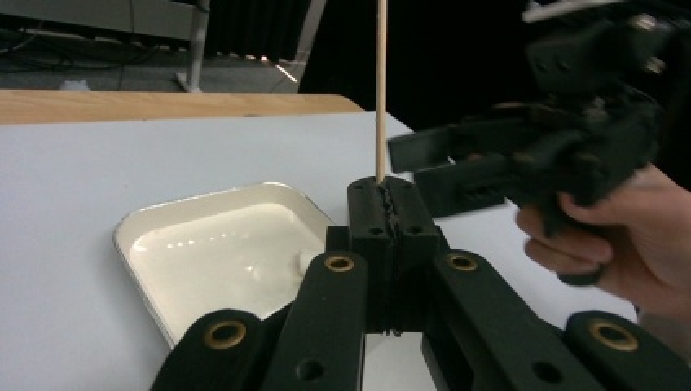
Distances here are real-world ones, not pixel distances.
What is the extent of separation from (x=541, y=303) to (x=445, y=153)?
224mm

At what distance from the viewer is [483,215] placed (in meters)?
0.454

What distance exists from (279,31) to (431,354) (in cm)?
252.6

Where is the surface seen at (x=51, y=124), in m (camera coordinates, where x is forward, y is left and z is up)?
(0.296, 0.248, 0.060)

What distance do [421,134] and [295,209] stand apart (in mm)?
136

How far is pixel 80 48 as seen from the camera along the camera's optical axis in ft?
5.419

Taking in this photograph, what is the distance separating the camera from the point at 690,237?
0.168m

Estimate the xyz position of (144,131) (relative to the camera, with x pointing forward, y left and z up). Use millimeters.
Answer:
(334, 191, 62)

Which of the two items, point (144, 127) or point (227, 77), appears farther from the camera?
point (227, 77)

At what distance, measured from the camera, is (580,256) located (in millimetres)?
201

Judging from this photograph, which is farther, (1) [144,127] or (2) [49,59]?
(2) [49,59]

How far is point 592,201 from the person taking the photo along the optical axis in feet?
0.522

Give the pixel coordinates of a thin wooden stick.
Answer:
[378,83]

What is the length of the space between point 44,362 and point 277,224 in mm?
167

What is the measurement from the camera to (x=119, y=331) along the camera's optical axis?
18.9cm

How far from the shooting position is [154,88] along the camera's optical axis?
1.605m

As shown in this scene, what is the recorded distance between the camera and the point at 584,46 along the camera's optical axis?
17.5 cm

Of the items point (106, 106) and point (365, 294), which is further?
point (106, 106)
